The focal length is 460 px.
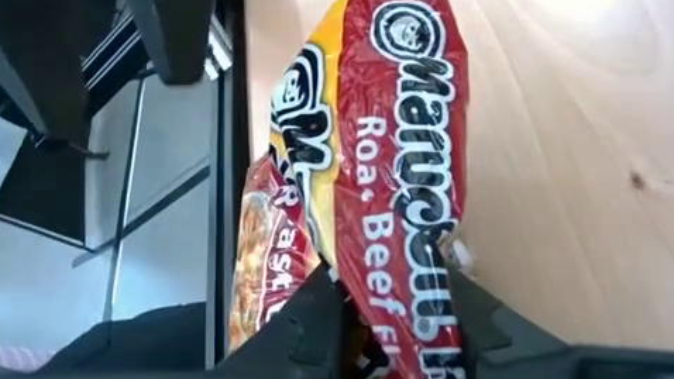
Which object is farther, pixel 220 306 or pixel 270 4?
pixel 270 4

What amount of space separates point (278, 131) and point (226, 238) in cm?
13.5

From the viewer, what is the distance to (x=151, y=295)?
5.848 ft

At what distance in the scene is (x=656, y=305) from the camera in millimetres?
105

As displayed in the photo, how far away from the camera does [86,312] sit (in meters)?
2.031

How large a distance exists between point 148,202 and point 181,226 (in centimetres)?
37.7

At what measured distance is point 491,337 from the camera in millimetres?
63

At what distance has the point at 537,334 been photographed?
0.212ft

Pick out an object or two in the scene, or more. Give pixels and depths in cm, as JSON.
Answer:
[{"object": "red packet", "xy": [405, 210], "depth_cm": 7.9}]

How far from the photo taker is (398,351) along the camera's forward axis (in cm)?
7.0

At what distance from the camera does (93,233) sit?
2357 millimetres

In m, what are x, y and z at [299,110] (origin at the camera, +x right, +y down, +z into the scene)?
(-0.008, -0.016, 0.095)

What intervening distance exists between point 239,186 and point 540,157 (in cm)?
15.0

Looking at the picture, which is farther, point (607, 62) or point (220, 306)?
point (220, 306)

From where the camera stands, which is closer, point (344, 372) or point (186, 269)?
point (344, 372)

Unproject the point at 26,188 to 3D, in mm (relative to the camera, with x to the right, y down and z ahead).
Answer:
(-1561, -7, 2232)

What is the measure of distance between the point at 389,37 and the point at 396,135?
0.022 meters

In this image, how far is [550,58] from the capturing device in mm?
147
